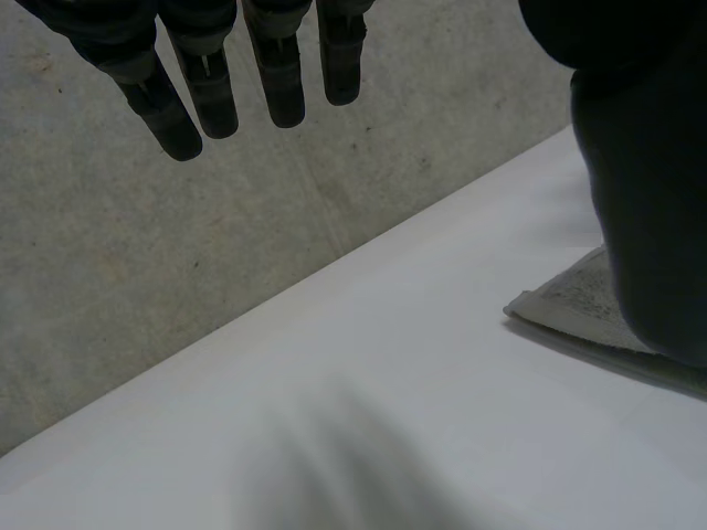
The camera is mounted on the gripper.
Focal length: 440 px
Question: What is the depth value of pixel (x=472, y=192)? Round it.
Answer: 29 in

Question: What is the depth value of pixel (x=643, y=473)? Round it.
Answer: 7 in

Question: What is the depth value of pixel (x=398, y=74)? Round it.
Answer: 29 in

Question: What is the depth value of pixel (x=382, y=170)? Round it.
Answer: 29 in

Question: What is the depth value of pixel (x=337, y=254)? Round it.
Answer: 28 in

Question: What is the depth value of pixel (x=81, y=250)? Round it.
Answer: 22 in

